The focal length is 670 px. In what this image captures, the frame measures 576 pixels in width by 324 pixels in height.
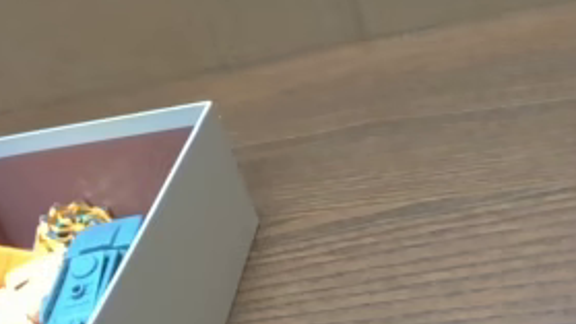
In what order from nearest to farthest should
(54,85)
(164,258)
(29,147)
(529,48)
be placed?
(164,258) → (29,147) → (529,48) → (54,85)

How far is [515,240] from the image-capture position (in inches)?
14.25

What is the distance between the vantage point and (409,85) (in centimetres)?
53.7

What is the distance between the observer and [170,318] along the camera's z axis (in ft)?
1.04

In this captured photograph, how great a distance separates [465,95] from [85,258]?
0.30 m

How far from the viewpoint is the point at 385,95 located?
535mm

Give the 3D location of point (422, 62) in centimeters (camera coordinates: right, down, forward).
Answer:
(11.5, -8.5, 56.6)

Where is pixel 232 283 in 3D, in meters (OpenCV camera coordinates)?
(-0.031, 0.067, 0.390)

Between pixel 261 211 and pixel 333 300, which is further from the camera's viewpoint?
pixel 261 211

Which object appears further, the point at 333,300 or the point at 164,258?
the point at 333,300

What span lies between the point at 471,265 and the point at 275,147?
0.662ft

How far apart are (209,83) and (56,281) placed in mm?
360

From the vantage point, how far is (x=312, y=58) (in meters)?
0.64

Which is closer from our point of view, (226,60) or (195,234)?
(195,234)

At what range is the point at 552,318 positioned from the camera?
12.39 inches

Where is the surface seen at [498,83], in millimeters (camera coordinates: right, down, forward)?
(159, -60, 499)

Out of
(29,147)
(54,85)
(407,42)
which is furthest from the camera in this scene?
(54,85)

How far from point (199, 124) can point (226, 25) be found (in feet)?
0.97

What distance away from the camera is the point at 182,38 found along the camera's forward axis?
2.183 feet

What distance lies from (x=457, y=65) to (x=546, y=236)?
22.0 centimetres

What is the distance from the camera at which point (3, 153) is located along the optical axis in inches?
17.67

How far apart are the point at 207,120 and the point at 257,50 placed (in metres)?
0.29

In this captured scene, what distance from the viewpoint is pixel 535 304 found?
1.063ft
